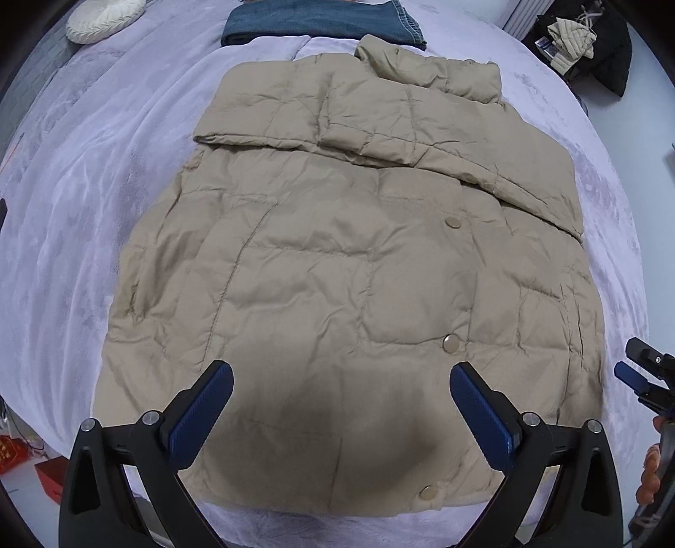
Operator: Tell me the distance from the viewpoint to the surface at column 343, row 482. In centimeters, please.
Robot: 15.7 cm.
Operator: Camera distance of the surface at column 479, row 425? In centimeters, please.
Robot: It's about 7.2 cm away.
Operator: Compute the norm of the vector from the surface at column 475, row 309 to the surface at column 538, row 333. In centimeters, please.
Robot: Roughly 8.6 cm in a straight line.
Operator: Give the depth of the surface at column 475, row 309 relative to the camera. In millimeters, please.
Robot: About 201 mm from the camera.
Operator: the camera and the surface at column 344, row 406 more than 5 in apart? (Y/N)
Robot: Y
